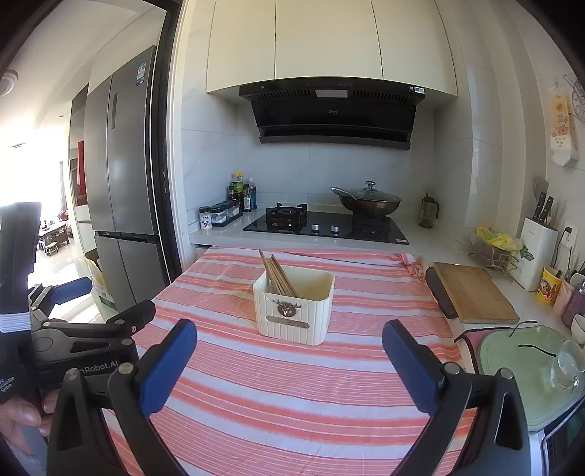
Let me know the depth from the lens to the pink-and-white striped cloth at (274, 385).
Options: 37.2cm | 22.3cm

37.2cm

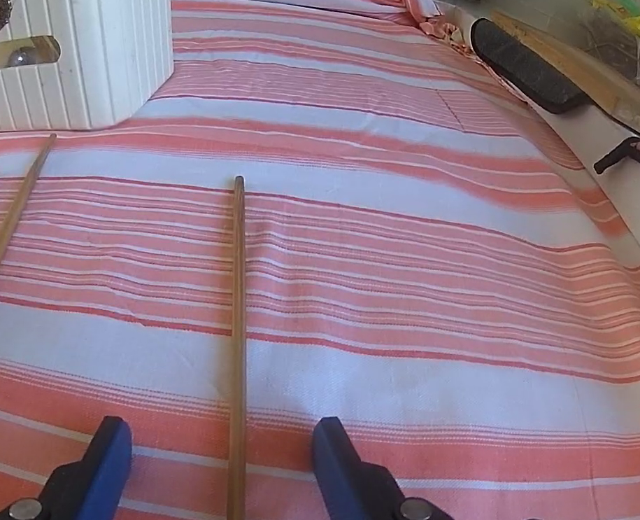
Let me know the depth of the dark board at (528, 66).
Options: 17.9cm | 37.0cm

37.0cm

